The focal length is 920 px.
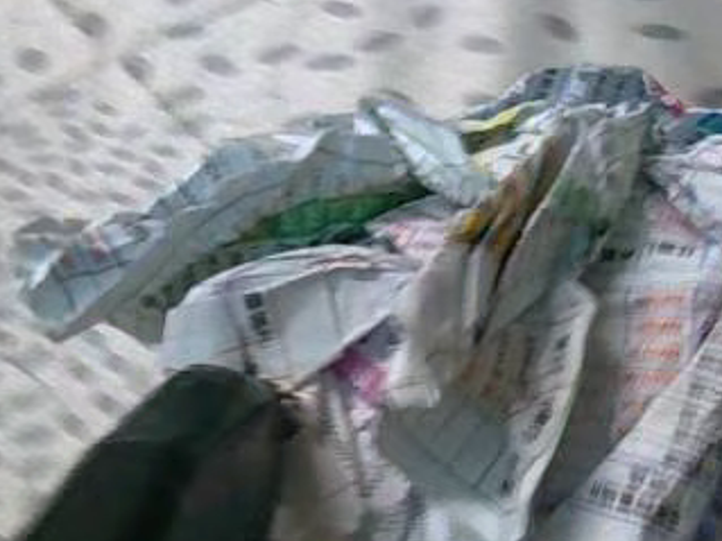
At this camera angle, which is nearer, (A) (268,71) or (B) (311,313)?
(B) (311,313)

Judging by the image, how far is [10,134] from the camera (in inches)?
6.83

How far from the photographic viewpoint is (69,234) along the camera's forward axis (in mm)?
102

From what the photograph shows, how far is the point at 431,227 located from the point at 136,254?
3.1 cm

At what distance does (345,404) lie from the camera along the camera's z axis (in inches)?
3.92

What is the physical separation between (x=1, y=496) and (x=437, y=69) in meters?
0.101

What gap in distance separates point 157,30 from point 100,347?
78 mm

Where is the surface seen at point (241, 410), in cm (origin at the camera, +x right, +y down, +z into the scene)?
(-1.1, 1.4, 9.0)

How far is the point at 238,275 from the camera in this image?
102mm

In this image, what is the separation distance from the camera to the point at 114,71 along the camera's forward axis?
183 millimetres

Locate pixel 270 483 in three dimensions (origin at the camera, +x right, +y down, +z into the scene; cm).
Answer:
(-0.9, 2.2, 9.6)

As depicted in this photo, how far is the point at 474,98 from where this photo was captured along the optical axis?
164 millimetres

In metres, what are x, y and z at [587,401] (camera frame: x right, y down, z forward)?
(0.024, 0.014, 0.094)

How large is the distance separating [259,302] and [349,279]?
1.0 cm

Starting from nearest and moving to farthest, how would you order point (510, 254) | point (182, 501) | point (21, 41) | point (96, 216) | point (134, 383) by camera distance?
point (182, 501) → point (510, 254) → point (134, 383) → point (96, 216) → point (21, 41)

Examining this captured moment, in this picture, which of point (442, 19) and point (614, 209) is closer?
point (614, 209)

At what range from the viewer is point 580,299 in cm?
9.5

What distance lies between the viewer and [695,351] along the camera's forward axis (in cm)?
9.3

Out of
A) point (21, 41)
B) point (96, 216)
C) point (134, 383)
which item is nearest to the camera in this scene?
point (134, 383)

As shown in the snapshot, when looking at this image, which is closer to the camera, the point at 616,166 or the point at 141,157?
the point at 616,166

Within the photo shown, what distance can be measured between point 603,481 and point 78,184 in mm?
107

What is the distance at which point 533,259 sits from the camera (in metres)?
0.096
